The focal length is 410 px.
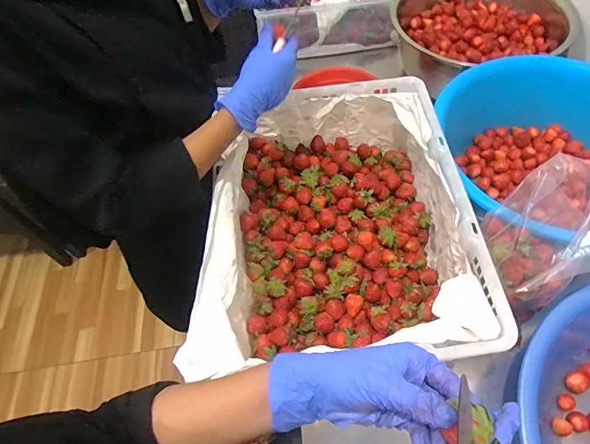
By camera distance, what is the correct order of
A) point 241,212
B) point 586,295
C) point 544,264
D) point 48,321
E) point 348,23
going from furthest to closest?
point 48,321 > point 348,23 > point 241,212 > point 586,295 > point 544,264

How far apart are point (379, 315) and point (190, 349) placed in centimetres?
25.7

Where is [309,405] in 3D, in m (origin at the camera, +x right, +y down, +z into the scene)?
(0.012, 0.138, 0.296)

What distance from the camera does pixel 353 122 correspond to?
2.397 ft

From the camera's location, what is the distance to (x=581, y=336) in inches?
20.80

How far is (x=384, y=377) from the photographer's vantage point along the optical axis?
10.42 inches

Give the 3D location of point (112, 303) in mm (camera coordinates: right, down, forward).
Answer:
(-640, 292, 1500)

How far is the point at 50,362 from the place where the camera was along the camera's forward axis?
141.5cm

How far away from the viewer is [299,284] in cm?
59.3

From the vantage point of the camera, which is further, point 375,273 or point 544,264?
point 375,273

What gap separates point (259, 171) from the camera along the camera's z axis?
0.725m

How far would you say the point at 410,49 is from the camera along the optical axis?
2.884ft

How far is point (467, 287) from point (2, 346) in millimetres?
1568

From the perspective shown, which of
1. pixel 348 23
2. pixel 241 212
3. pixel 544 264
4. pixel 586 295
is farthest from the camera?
pixel 348 23

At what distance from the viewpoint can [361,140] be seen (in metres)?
0.764

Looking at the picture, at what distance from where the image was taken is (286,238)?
2.124ft

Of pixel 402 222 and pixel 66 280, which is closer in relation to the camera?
pixel 402 222

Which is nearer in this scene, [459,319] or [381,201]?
[459,319]

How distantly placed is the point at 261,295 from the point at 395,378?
34.8 cm

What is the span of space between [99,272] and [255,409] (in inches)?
55.25

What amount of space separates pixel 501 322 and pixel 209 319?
13.40 inches

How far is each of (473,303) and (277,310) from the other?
269 mm

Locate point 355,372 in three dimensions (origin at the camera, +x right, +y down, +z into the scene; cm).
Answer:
(4.2, 10.5, 27.4)
